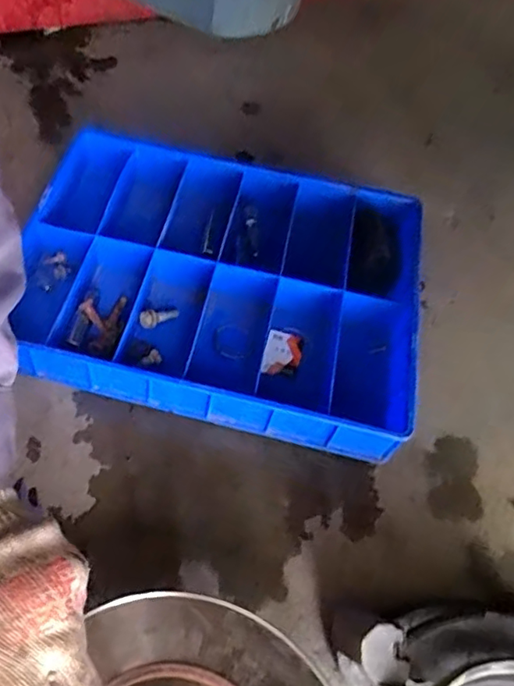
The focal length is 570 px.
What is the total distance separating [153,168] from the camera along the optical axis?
0.759m

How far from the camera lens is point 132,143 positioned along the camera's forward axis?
2.459 ft

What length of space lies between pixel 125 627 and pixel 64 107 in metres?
0.791

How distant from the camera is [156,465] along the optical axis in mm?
548

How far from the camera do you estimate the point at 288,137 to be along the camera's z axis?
0.986m

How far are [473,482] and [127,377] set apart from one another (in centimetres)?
36.2

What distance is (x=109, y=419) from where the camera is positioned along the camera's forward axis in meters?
0.571

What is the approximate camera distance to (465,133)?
988mm

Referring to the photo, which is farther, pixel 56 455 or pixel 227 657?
pixel 56 455

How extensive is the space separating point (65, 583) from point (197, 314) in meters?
0.454

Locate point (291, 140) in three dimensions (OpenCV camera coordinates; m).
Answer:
(0.045, -0.321, 0.988)

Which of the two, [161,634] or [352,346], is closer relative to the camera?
[161,634]

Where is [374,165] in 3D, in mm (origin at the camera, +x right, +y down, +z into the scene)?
(179, -281, 1009)

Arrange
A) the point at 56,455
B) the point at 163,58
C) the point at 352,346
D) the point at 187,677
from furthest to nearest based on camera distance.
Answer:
the point at 163,58 → the point at 352,346 → the point at 56,455 → the point at 187,677

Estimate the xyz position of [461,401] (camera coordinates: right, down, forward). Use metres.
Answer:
(0.213, 0.068, 0.661)

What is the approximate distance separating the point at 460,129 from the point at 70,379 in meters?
0.737

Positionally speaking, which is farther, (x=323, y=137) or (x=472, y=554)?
(x=323, y=137)

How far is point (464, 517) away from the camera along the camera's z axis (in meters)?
0.587

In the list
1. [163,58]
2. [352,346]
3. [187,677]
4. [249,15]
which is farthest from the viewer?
[163,58]

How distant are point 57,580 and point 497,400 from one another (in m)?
0.545

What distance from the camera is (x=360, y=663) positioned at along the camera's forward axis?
419 millimetres

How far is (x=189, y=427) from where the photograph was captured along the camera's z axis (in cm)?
57.7

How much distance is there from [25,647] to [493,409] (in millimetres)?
563
